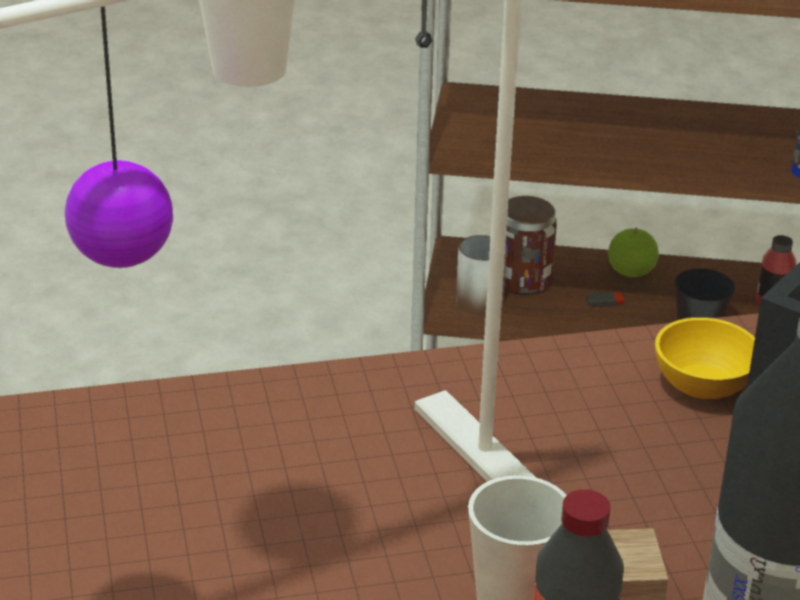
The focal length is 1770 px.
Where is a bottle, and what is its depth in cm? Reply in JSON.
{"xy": [580, 553], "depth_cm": 110.4}
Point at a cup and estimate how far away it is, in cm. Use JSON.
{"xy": [513, 520], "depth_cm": 124.7}
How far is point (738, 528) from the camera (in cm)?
108.2
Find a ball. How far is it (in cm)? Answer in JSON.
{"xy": [119, 214], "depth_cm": 106.1}
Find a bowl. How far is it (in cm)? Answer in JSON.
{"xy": [705, 356], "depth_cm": 150.2}
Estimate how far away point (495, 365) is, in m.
1.339
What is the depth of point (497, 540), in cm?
117.9
